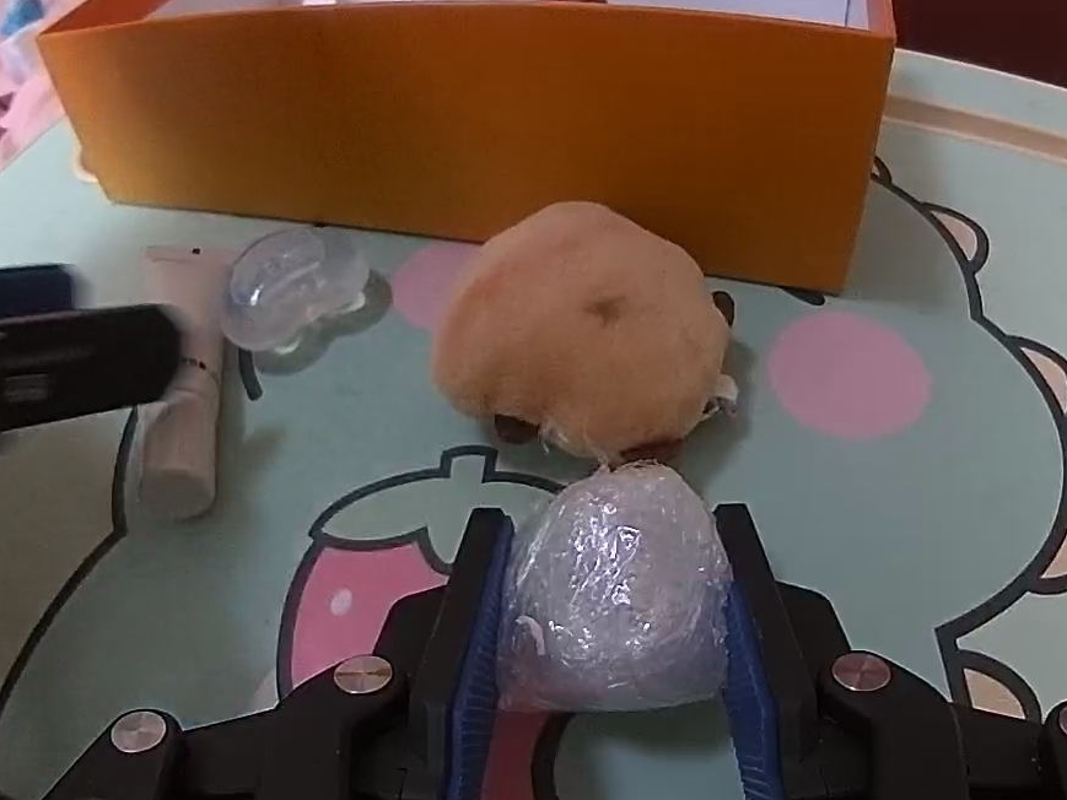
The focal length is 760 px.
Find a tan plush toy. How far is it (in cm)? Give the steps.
Position in the image: (583, 328)
Edges: (465, 273), (711, 406)
Size in pixels = sqrt((711 - 465)^2 + (406 - 273)^2) = 280 px
Physical size ≈ 5.1 cm
Depth = focal length * physical size / size in pixels = 760 * 5.1 / 280 = 13.8 cm
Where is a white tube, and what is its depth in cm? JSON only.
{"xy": [181, 279], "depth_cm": 16.8}
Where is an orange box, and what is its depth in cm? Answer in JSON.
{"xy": [713, 101], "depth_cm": 14.3}
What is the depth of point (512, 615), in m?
0.099
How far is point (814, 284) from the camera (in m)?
0.173
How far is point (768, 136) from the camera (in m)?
0.147
